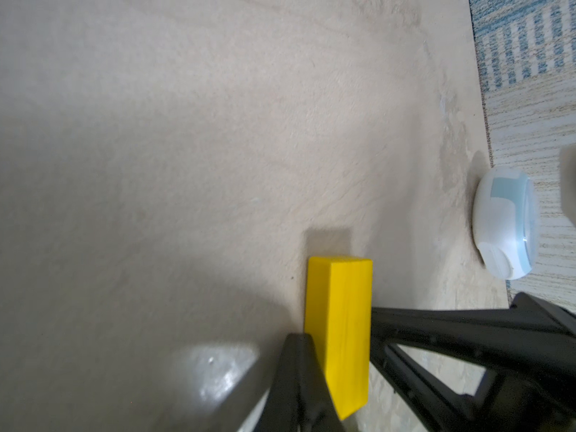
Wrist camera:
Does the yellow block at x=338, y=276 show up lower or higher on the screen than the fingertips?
Higher.
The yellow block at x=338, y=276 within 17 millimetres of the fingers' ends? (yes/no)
No.
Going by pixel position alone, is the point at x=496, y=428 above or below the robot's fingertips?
Below.
